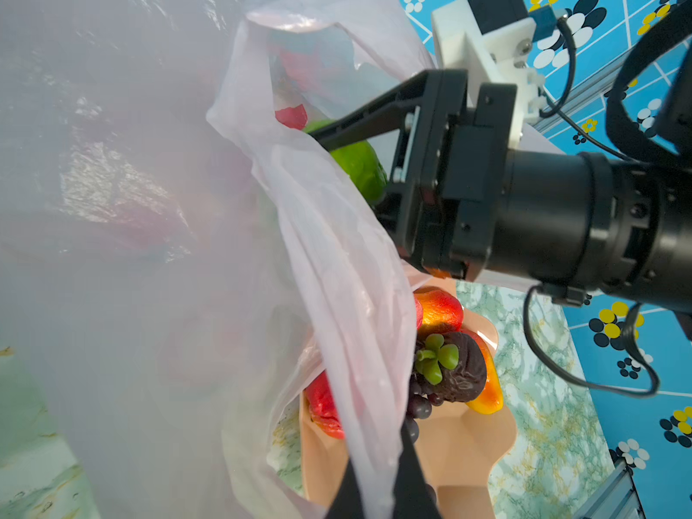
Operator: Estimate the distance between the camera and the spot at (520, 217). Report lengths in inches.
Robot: 4.0 inches.
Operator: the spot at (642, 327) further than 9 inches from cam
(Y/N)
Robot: Y.
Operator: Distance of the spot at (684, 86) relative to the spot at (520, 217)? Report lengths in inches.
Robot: 2.5 inches.
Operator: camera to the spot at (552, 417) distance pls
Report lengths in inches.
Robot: 17.8 inches.
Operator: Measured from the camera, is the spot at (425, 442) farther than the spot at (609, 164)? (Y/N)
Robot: Y.
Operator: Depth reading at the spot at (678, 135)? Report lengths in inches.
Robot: 3.3 inches.
